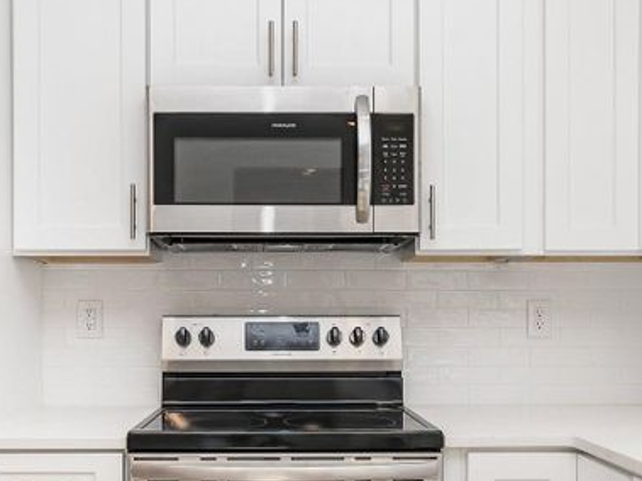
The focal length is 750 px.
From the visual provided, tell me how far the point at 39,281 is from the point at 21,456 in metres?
0.75

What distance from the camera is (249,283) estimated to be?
96.5 inches

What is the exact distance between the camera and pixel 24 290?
7.45 feet

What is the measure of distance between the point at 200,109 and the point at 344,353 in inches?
33.3

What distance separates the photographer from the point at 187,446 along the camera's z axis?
5.86 ft

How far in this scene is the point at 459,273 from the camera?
8.24 ft

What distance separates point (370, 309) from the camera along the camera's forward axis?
2.46m

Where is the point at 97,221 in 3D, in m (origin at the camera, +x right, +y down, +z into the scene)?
(-0.64, -0.05, 2.15)

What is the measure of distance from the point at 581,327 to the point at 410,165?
91 centimetres

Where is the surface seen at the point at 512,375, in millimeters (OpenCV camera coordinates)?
(636, 454, 2493)

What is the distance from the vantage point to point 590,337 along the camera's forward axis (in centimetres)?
253

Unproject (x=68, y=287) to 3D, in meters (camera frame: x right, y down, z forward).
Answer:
(-0.83, 0.16, 2.44)

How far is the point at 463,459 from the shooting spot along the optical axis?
1887mm

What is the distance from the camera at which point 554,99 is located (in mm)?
2274

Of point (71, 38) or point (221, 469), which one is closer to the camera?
point (221, 469)

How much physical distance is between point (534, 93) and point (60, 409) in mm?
1734

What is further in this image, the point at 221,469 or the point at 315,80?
the point at 315,80

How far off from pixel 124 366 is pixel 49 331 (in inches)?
10.6

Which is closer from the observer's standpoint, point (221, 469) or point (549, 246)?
point (221, 469)

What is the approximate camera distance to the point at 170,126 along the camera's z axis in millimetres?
2083

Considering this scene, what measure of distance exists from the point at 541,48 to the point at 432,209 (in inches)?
22.4
